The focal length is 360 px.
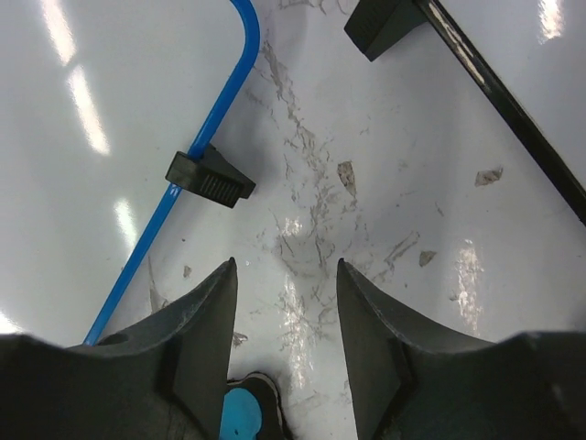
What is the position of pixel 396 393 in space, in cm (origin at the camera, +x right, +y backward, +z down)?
(2.0, -6.9, 3.4)

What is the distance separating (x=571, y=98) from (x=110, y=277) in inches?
9.43

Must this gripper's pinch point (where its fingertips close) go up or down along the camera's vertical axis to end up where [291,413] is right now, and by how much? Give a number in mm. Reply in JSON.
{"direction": "down", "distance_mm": 77}

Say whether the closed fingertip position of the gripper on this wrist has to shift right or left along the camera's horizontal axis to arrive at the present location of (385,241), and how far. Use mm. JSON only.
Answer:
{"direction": "right", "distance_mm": 43}

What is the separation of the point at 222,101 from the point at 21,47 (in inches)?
6.36

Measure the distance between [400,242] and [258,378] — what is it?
0.10 meters

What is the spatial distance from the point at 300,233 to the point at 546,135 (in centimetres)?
10.5

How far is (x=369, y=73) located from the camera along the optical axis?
152mm

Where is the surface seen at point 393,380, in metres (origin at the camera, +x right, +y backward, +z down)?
(0.021, -0.072, 0.032)

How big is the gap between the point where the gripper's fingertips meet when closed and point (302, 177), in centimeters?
4.5

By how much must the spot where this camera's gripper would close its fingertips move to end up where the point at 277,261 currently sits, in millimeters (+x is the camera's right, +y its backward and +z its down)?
(-5, -26, -1)

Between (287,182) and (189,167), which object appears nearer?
(189,167)

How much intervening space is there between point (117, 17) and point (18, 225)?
0.15 meters

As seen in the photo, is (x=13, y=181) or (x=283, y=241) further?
(x=13, y=181)

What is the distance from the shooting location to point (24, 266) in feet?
0.78

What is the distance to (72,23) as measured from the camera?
20.4 cm

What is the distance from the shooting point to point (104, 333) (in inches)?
8.64

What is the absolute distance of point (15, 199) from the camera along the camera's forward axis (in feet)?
0.77

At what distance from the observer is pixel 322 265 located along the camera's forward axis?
16.7 centimetres

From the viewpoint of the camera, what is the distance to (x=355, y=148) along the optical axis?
157mm

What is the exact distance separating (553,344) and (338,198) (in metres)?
0.13

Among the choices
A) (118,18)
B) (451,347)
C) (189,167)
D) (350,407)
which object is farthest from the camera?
(118,18)

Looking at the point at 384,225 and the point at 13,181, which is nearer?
the point at 384,225

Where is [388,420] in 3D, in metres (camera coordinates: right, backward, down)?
(0.021, -0.075, 0.042)

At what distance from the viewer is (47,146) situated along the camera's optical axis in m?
0.22

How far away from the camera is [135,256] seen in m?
0.19

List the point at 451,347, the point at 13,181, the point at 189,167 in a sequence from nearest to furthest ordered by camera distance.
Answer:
the point at 451,347
the point at 189,167
the point at 13,181
